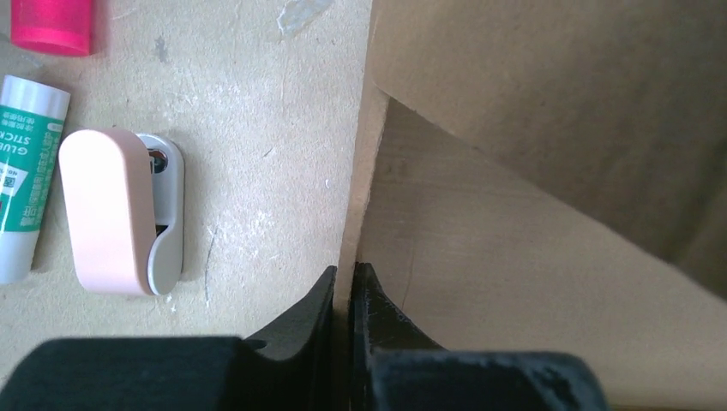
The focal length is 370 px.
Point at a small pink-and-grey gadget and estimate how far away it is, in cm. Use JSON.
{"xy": [120, 215], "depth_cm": 12.7}
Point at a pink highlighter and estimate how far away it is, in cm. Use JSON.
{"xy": [51, 21], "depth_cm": 14.2}
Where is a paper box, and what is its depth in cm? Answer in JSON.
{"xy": [531, 240], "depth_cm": 16.8}
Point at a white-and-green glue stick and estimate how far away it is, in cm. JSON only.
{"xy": [26, 171], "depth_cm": 14.3}
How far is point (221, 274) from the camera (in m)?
0.167
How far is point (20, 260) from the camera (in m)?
0.150
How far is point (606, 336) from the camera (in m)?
0.176
